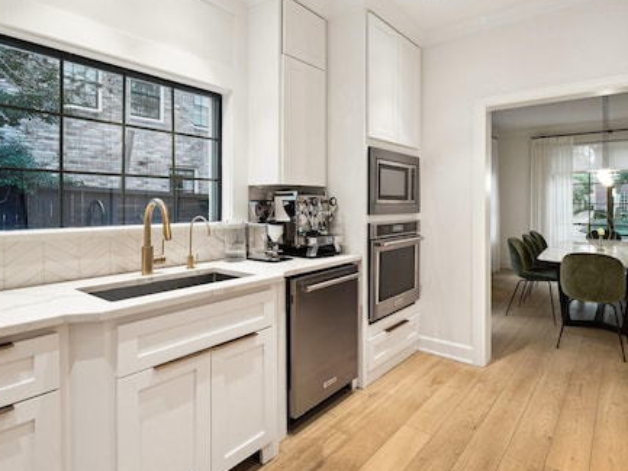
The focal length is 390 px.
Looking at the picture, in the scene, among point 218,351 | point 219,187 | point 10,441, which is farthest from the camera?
point 219,187

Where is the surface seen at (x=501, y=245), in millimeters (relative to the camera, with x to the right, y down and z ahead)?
(3817, 192, 7510)

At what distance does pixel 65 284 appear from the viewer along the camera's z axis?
1.91 metres

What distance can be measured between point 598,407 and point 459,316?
108 cm

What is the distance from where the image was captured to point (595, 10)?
7.79 feet

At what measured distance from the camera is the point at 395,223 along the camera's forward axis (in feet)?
9.86

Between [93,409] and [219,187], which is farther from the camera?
[219,187]

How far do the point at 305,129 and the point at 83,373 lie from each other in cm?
187

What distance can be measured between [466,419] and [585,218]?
19.6ft

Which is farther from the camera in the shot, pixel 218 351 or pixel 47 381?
pixel 218 351

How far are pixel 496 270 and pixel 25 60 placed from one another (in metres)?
7.73

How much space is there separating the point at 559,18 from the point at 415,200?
1.71 meters

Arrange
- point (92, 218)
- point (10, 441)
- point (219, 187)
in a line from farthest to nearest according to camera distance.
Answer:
point (219, 187)
point (92, 218)
point (10, 441)

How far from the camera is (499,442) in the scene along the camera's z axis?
82.9 inches

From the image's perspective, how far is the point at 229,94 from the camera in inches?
104

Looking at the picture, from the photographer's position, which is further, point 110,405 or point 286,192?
point 286,192

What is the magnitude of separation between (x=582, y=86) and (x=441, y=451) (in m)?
2.51

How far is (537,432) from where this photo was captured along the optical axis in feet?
7.10

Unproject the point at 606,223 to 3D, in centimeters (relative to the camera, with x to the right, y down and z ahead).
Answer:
(515, -21, 628)

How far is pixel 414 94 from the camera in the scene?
10.3 ft

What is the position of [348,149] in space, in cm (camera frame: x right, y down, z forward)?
(26, -63, 274)

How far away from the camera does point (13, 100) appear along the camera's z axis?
190 centimetres

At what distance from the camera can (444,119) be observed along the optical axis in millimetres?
3134
